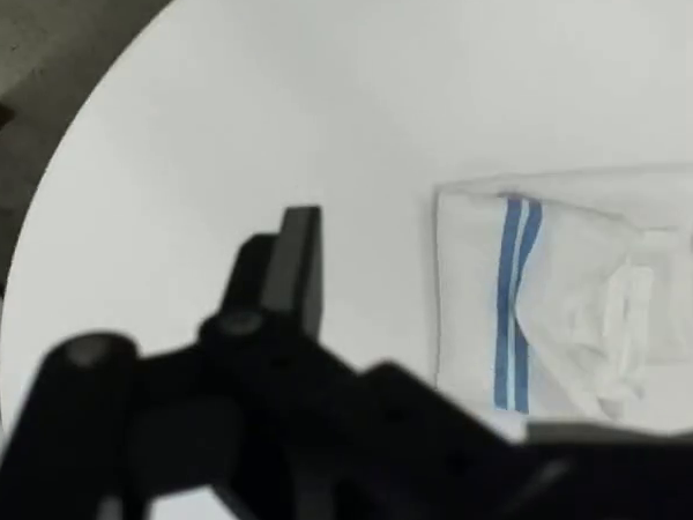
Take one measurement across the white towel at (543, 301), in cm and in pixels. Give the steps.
True size: about 18.9 cm
Endpoints: (437, 301), (691, 301)
Apparent size = 691 - 437 = 254 px
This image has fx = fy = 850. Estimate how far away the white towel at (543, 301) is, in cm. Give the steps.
Distance = focal length * true size / apparent size = 850 * 18.9 / 254 = 63.2 cm
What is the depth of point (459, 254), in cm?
61.0
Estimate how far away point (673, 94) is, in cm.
57.9
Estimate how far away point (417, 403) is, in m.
0.093
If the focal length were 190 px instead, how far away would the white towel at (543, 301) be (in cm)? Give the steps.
Distance = focal length * true size / apparent size = 190 * 18.9 / 254 = 14.1 cm
